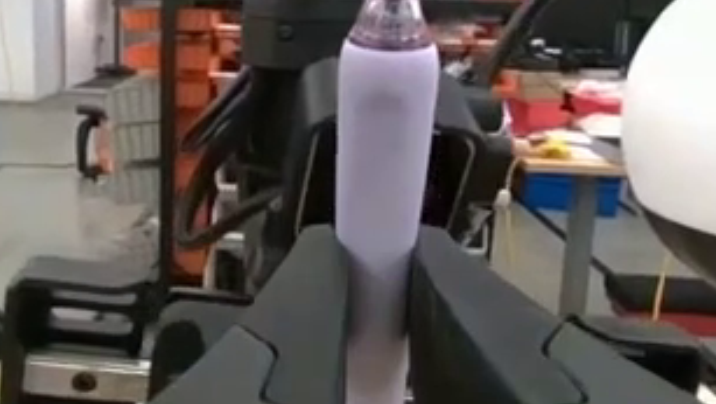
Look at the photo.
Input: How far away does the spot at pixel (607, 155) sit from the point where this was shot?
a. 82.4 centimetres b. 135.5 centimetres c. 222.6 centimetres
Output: c
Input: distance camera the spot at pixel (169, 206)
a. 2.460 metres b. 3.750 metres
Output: a
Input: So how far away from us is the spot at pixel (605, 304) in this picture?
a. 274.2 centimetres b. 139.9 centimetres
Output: a
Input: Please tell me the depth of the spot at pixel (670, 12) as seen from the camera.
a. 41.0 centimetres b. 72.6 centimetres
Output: a
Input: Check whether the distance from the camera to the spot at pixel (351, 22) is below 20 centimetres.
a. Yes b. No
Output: b
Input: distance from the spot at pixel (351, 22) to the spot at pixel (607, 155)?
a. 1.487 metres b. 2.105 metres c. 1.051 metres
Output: b
